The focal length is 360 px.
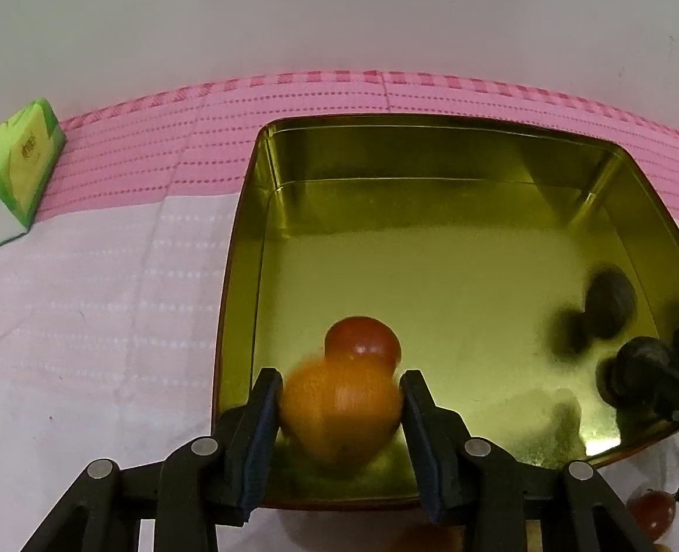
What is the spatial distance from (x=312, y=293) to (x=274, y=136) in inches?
3.38

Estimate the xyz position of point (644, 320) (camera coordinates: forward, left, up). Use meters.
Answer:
(0.162, -0.189, -0.026)

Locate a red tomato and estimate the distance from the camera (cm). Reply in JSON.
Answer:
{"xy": [363, 342], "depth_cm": 13.4}

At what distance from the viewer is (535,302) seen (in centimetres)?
17.2

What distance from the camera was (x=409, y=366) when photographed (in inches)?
6.17

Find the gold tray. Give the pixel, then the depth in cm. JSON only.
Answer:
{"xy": [454, 135], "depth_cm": 18.8}

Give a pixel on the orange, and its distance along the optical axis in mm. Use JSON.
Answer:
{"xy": [340, 409], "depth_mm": 95}

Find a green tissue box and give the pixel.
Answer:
(5,176)

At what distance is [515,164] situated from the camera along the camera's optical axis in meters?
0.203

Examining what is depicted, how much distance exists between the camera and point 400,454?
0.446 feet

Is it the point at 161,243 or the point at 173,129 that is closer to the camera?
the point at 161,243

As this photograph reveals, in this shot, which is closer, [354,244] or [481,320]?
[481,320]

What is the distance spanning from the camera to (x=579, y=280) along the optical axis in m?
0.178

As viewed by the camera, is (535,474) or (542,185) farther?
(542,185)

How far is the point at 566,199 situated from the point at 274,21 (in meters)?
0.277

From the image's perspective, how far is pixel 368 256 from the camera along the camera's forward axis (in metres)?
0.189

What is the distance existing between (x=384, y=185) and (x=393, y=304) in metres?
0.081

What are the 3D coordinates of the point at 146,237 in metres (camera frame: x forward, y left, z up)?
(0.201, 0.120, 0.024)

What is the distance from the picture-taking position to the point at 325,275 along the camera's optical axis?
0.600 ft

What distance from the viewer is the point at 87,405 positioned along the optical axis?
14.4cm

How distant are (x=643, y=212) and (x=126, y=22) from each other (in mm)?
445
